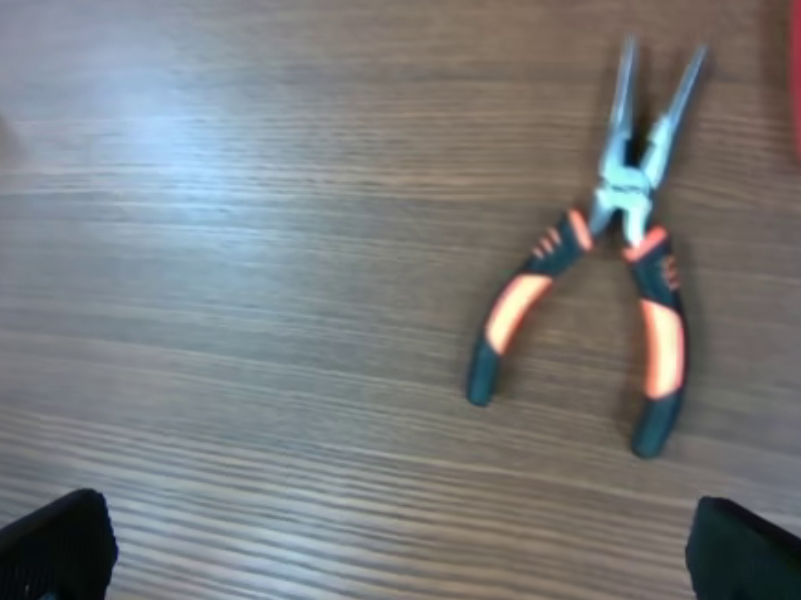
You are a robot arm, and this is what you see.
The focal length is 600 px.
Prompt: Sideways and up-down adjustment to point the claw at the pliers @ (631,180)? No need to be exact.
Response: right by 9 cm and up by 2 cm

Prompt: How far into the scene is the pliers @ (631,180), counting from the camera? No need to be exact.
Response: 23 cm

